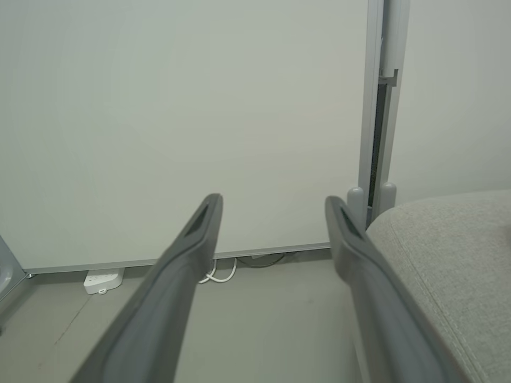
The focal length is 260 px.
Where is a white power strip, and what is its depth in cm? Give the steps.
Pixel: (104, 280)
Edge pixels: (84, 283), (121, 280)
Span in pixels = √((121 − 84)² + (283 − 280)²) = 37 px
Physical span ≈ 9.8 cm
Depth = focal length × physical span ÷ span in pixels = 260 × 9.8 ÷ 37 = 68.9 cm
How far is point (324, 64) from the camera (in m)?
0.504
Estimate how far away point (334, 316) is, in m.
0.599
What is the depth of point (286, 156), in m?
0.586
